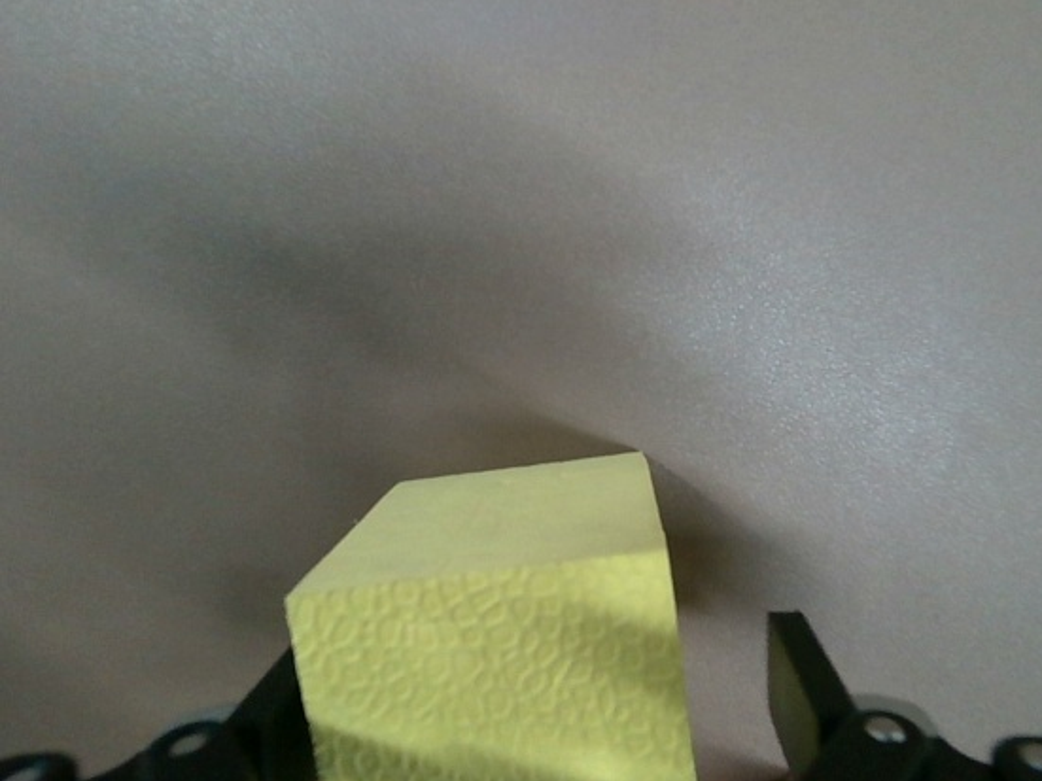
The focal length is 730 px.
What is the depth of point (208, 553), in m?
0.17
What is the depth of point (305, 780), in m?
0.12
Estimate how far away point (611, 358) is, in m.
0.17
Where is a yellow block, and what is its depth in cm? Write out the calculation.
Location: (485, 642)
Edge pixels: (301, 679), (675, 631)
Apparent size = √((675 - 301)² + (679 - 631)²) = 377 px
True size ≈ 5.8 cm
Distance from the camera = focal length × true size / apparent size = 730 × 5.8 / 377 = 11.2 cm
